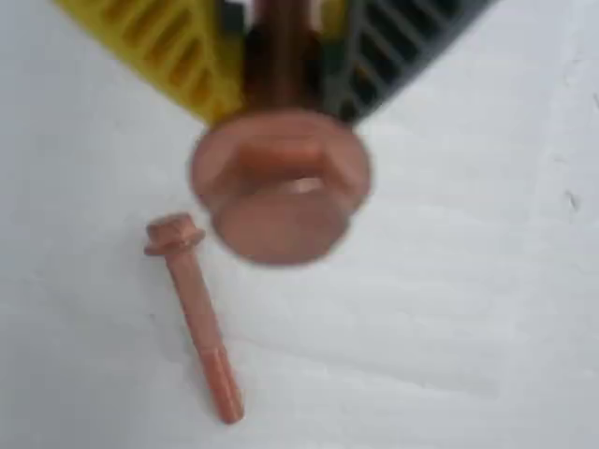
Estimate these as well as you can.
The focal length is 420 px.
depth from camera for the surface at <468, 319>
Tell me briefly.
I'd say 26.8cm.

Could you tell me how far apart the surface at <420, 382> and the surface at <375, 354> really are? Tell me briefly.
Approximately 3.0cm.

How far from the camera would you say the surface at <528, 425> is? Tell me briefly.
24.9cm, roughly.

is the camera less than 20cm away from the surface at <427, 419>
True or false?
False.

What is the distance between the camera and the surface at <420, 382>? Tell me briefly.
Depth: 26.2cm.

